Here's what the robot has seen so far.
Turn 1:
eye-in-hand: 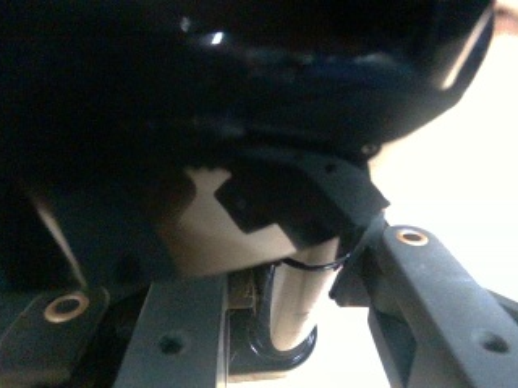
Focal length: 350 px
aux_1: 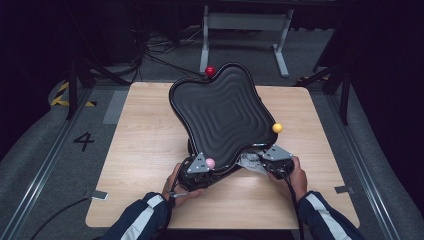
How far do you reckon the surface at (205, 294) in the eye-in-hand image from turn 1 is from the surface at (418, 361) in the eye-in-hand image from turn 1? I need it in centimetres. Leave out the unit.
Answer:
3.9
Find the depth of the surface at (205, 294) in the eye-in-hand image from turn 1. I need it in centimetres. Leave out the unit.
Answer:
6.4
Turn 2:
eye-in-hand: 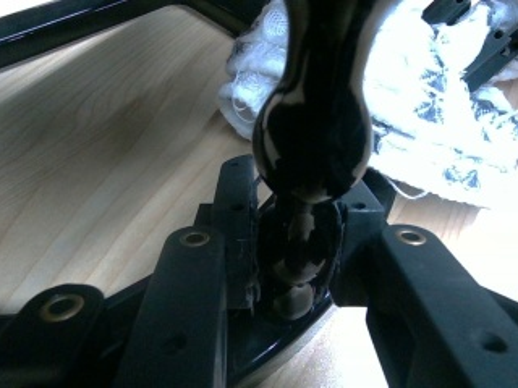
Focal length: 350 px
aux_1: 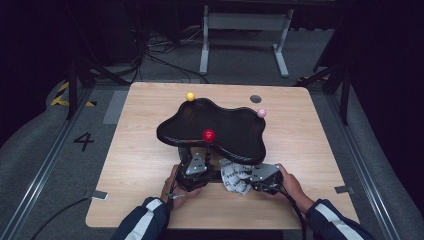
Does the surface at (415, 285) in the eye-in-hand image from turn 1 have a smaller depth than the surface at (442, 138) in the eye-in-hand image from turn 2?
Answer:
Yes.
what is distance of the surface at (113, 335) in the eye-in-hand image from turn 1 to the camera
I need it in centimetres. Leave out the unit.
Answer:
6.2
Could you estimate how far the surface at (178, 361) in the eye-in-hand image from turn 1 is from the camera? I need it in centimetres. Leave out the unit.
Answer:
5.1
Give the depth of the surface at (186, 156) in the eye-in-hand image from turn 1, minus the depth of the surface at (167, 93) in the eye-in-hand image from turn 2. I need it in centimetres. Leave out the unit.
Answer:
-12.4
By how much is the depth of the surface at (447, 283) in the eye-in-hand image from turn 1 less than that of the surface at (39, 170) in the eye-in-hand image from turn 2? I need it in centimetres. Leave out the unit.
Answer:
8.4
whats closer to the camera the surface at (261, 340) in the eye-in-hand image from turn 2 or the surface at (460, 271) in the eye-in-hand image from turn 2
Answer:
surface at (460, 271) in the eye-in-hand image from turn 2
